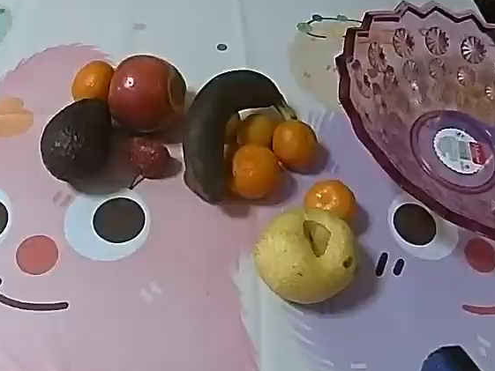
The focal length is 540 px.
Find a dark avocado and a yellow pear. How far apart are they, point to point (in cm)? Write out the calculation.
Dark avocado: at (77, 144), depth ≈ 41.1 cm
Yellow pear: at (306, 257), depth ≈ 34.9 cm
Offset across the image ≈ 18.1 cm
Depth offset = 41.1 - 34.9 = 6.2 cm
Distance = √(offset across the image² + depth offset²) = √(18.1² + 6.2²) = 19.1 cm
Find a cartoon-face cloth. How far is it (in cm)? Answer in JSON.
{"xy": [101, 350], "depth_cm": 37.1}
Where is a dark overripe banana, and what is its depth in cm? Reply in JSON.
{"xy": [221, 129], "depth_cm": 41.3}
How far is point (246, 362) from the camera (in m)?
0.368
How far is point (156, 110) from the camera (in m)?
0.435
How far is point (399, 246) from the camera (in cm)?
41.8
